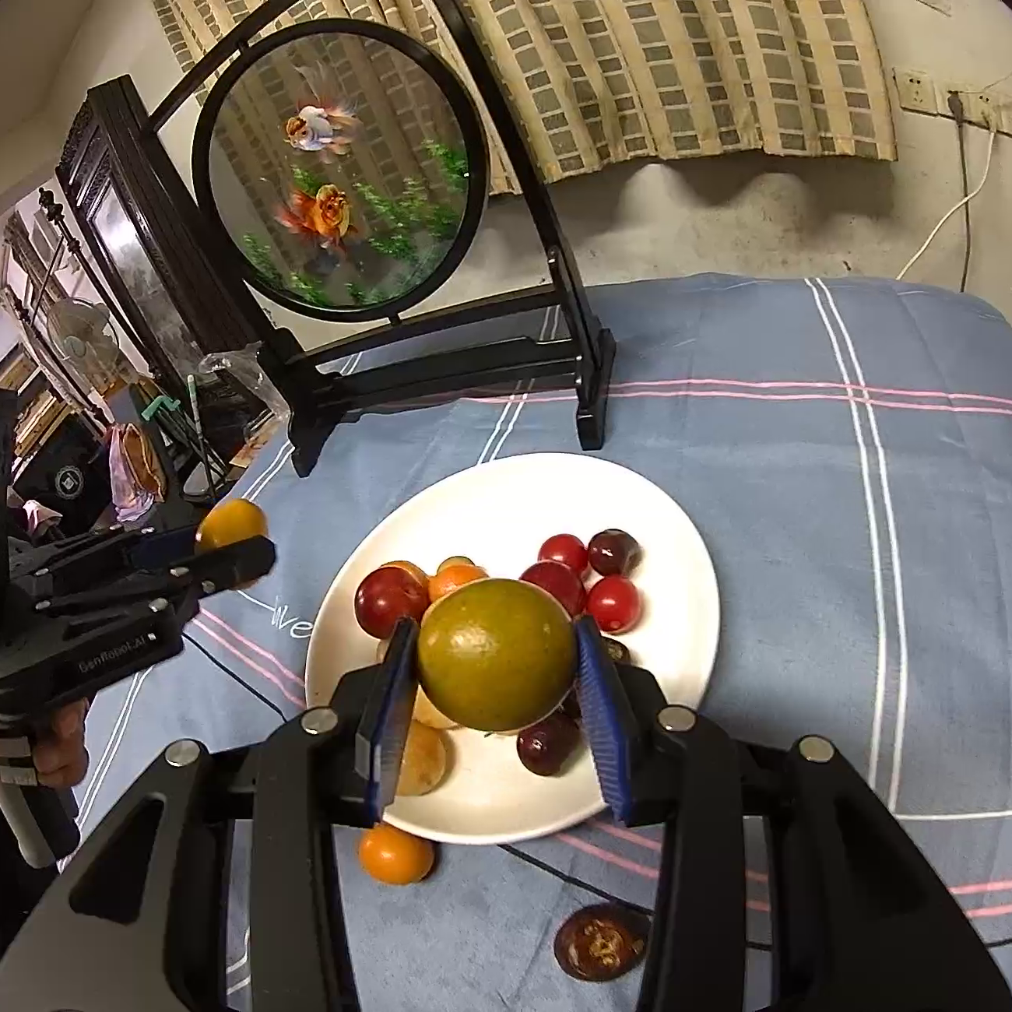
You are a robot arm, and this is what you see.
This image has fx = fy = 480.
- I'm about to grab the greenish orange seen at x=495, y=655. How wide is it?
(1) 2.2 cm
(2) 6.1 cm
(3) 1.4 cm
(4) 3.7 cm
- 4
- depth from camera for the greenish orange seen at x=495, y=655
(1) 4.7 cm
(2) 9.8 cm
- 2
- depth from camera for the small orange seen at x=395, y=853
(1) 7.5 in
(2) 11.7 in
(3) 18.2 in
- 1
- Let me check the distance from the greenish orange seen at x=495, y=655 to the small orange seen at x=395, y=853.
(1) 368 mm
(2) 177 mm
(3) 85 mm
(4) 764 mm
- 2
